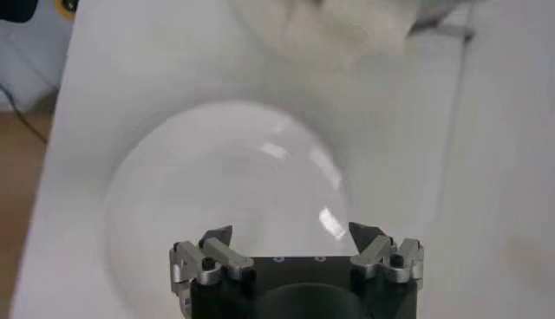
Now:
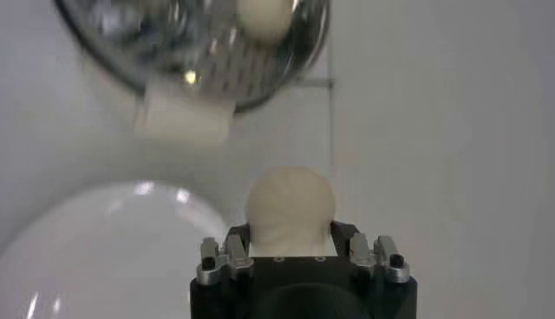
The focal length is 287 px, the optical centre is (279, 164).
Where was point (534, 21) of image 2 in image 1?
out of view
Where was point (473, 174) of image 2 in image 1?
out of view
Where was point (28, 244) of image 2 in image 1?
[150, 149]
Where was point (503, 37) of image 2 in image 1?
out of view
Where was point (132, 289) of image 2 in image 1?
[233, 221]
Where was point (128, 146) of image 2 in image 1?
[250, 69]
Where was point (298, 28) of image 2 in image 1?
out of view
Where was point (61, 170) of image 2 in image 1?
[184, 81]
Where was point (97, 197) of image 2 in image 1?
[217, 115]
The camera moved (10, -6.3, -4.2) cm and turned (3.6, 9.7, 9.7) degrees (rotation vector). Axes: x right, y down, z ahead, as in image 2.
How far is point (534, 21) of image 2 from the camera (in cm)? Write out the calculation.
Match in image 1: out of view, so can't triangulate
Estimated depth ≈ 34.4 cm
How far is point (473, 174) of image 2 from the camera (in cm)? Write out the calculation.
Match in image 1: out of view, so can't triangulate
Estimated depth ≈ 38.9 cm
